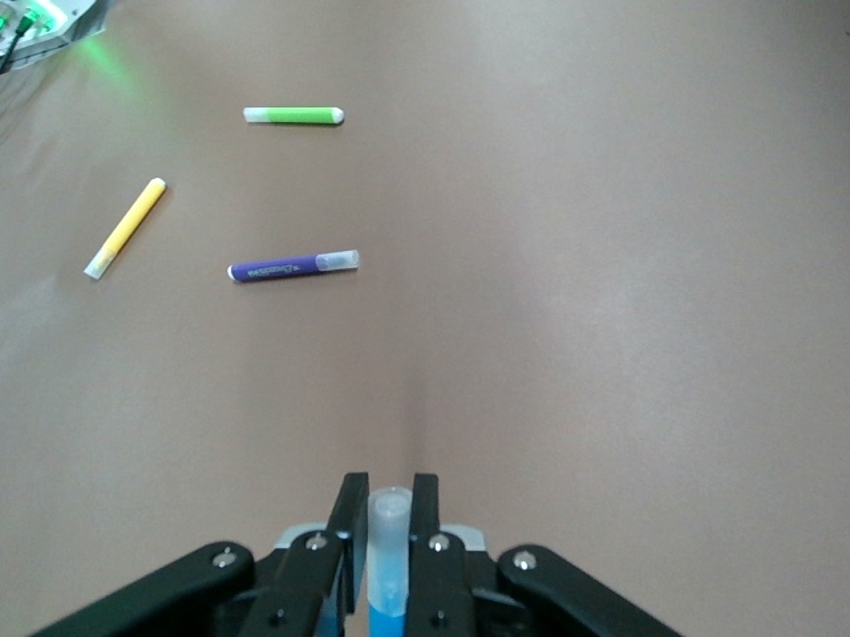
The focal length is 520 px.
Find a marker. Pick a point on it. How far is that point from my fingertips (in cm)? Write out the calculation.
Where the fingertips would meet: pixel (394, 507), depth ≈ 16.4 cm
Marker: pixel (154, 189), depth ≈ 57.9 cm
Ahead = object depth - fingertip depth = 57.9 - 16.4 = 41.5 cm
Right of the fingertips ≈ -30.0 cm
Down from the fingertips ≈ -20.9 cm
Straight-line distance = √(ahead² + right² + down²) = √(41.5² + (-30.0)² + (-20.9)²) = 55.3 cm
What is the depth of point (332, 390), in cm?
40.1
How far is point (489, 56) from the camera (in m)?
0.509
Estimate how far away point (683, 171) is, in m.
0.385
